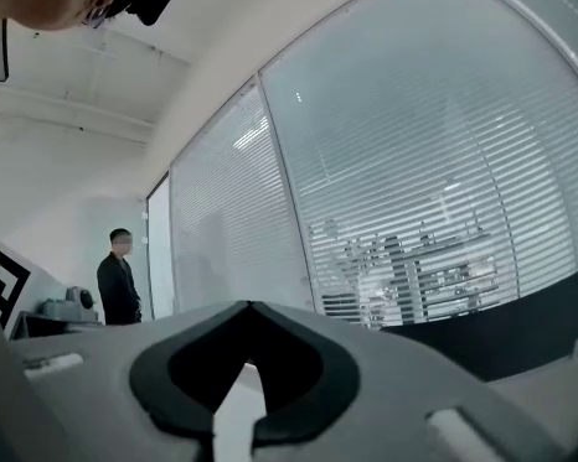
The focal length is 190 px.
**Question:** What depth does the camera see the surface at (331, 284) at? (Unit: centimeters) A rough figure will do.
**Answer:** 66 centimeters

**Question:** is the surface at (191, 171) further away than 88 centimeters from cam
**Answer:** yep

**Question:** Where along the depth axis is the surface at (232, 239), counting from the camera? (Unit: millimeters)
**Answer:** 948 millimeters

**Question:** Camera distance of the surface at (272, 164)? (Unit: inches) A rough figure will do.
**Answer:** 32 inches

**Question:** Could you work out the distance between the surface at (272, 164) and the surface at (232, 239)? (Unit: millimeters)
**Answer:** 438 millimeters

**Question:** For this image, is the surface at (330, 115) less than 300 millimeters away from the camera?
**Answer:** nope

